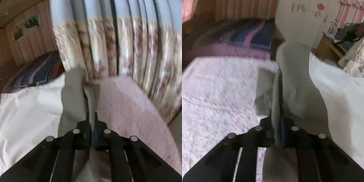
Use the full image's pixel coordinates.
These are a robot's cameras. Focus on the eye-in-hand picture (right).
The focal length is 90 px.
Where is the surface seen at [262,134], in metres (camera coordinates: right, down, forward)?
(-0.010, 0.042, 0.076)

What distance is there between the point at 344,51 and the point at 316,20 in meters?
1.370

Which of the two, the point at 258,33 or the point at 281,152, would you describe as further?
the point at 258,33

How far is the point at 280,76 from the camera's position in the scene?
0.150 metres

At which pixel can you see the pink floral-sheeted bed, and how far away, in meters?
(209, 98), 0.169 meters

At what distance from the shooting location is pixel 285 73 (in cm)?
14.6

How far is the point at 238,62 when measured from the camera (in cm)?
25.4

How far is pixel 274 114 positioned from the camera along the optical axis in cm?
10.6

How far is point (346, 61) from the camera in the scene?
729mm

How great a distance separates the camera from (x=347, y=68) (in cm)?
34.9

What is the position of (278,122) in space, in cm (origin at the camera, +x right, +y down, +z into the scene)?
(0.6, 3.7, 9.9)

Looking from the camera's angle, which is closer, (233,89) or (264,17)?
(233,89)

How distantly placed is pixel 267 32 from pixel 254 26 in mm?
468

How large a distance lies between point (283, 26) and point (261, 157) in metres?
2.414

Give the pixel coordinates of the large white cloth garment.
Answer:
(340,95)

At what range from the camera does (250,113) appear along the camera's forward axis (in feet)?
0.558

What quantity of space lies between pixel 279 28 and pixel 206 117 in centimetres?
237.4

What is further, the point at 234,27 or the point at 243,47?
the point at 234,27

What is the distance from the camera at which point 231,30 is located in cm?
97.9
